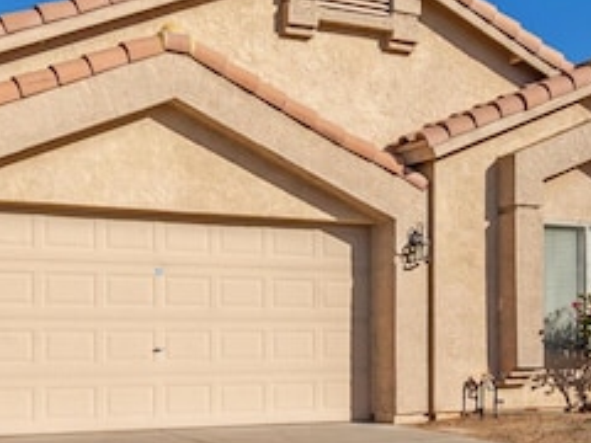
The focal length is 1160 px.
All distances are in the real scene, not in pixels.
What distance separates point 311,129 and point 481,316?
3175 millimetres

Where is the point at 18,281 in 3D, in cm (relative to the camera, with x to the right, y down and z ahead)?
(-288, 62, 1200)

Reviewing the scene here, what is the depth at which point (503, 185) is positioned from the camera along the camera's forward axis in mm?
14378

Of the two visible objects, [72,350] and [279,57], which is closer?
[72,350]

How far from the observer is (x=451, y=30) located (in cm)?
1581

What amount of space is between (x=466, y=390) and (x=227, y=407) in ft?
9.71

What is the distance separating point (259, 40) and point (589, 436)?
20.1 ft

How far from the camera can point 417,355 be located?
1378 cm

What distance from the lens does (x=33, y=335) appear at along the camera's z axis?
1207cm

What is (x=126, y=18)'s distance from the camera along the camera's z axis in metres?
13.6

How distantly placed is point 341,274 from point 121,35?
3847 mm

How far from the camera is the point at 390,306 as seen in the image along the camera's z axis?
1371 cm

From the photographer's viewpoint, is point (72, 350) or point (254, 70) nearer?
point (72, 350)

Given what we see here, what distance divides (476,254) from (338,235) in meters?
1.75

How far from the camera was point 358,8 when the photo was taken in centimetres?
1504

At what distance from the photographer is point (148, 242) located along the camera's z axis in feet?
41.7

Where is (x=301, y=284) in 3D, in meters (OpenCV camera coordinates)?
(0.07, 0.73, 13.61)

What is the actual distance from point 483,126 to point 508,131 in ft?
1.60

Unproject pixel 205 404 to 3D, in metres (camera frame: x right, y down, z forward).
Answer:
(-1.01, 2.04, 13.05)

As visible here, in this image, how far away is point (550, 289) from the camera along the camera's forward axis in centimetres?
1491
